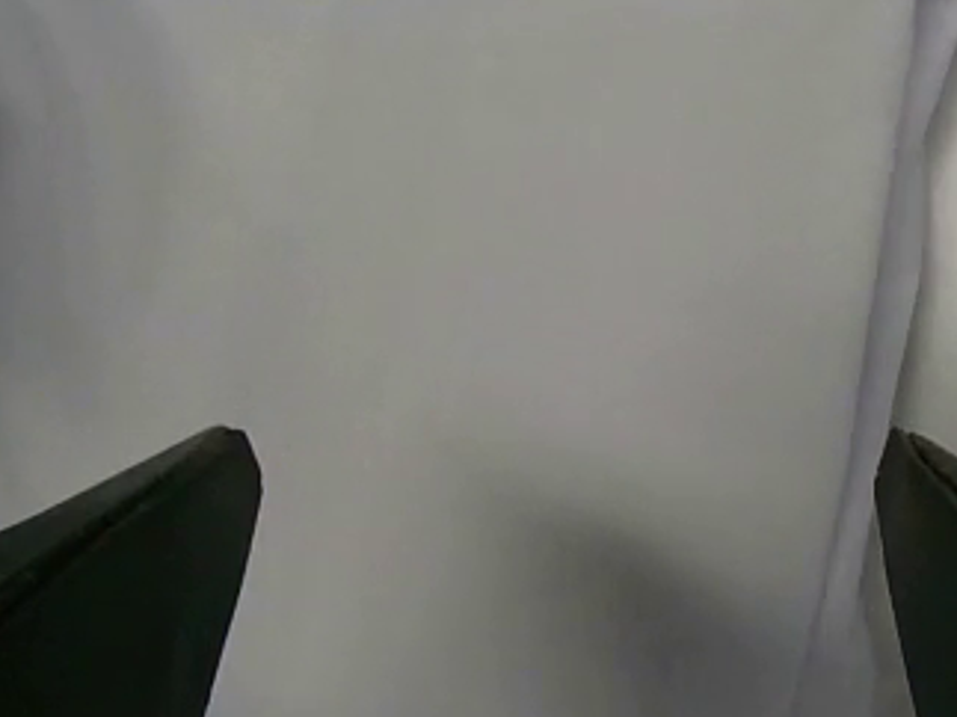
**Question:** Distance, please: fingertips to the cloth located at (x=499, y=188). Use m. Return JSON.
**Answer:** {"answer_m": 0.130}

